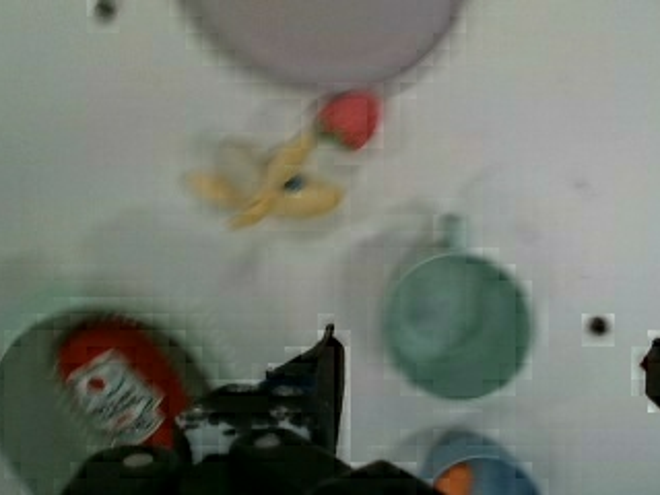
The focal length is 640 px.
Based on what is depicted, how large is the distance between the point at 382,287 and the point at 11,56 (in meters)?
0.374

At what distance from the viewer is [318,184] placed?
0.545 meters

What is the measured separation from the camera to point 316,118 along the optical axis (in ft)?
1.784

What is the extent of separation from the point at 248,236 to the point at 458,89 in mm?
221

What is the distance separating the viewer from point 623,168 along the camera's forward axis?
20.80 inches

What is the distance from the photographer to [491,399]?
0.527 m

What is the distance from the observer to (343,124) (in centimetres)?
54.1

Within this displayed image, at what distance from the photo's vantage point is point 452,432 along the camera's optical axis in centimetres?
52.8

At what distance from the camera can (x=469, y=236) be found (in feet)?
1.760

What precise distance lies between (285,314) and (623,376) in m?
0.287

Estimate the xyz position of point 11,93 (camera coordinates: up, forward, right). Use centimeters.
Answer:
(13.1, 56.0, -27.1)

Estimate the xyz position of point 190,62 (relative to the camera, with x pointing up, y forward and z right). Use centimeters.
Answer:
(15.7, 55.0, -11.8)

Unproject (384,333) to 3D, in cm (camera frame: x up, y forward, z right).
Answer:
(-7.3, 53.7, 4.6)

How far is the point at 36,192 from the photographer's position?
55.8 cm

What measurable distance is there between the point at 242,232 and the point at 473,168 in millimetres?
206

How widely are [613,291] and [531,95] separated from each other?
0.181 metres

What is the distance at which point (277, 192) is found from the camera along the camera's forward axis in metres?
0.547

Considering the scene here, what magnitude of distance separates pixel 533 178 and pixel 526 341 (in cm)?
13.9
